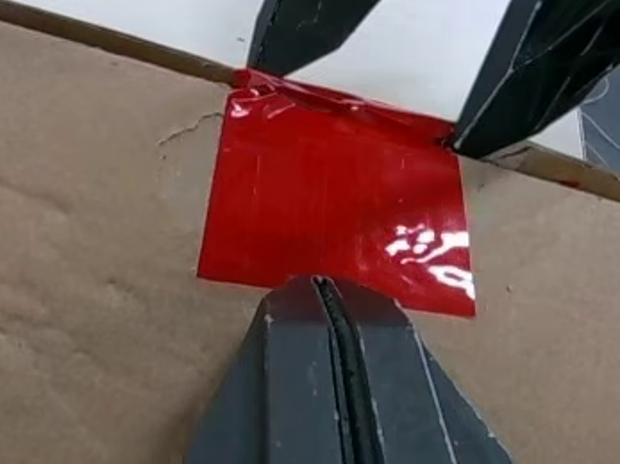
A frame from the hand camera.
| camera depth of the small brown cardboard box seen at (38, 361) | 4 inches |
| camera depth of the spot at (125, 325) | 4 inches |
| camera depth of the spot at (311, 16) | 7 inches |
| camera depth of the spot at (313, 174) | 5 inches |
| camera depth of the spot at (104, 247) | 4 inches |
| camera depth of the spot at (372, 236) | 5 inches |
